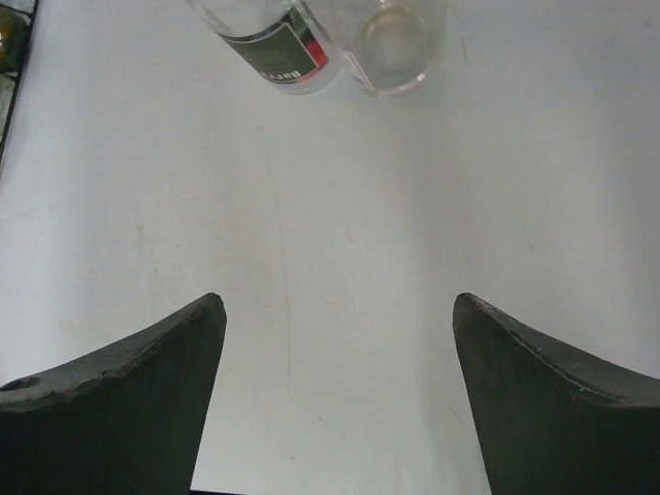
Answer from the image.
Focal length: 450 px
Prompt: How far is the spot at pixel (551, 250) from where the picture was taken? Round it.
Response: roughly 14 in

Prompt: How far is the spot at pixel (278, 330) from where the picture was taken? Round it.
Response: roughly 17 in

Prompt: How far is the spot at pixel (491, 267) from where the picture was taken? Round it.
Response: roughly 14 in

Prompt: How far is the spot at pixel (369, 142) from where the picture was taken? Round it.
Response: roughly 16 in

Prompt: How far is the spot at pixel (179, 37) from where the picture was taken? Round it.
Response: roughly 20 in

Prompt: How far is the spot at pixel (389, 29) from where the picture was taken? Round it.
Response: roughly 16 in

